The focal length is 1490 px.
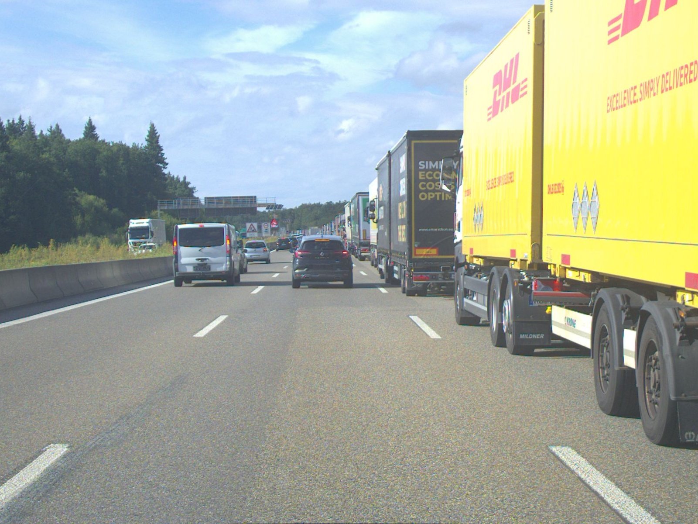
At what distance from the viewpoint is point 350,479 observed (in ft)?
30.6

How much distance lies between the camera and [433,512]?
829 cm

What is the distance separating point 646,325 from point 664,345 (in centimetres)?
125

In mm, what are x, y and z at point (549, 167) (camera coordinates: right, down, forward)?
(2225, -1034, 16548)

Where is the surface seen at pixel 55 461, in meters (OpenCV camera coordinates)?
(-1.97, 1.33, 10.03)

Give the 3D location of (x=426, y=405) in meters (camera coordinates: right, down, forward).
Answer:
(0.69, 1.28, 13.42)

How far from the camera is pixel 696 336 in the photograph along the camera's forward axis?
10.5m

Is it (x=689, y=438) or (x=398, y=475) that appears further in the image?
(x=689, y=438)

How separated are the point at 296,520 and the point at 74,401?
5867 mm

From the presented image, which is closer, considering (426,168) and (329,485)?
(329,485)

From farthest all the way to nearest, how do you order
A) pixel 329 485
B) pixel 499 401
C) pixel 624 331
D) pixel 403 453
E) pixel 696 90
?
pixel 499 401
pixel 624 331
pixel 403 453
pixel 696 90
pixel 329 485

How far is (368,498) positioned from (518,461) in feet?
6.34

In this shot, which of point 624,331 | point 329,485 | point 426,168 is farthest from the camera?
point 426,168

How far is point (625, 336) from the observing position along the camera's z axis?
1234 centimetres

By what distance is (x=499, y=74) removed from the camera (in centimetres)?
2158

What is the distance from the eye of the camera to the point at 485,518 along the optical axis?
8077 mm

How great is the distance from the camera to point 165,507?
327 inches

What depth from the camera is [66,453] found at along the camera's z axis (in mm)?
10401

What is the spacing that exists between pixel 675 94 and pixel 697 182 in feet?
2.60

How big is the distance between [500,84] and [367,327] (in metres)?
4.95

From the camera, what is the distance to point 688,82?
9.98 m

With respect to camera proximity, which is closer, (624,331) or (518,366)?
(624,331)

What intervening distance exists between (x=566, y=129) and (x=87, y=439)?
20.8 feet
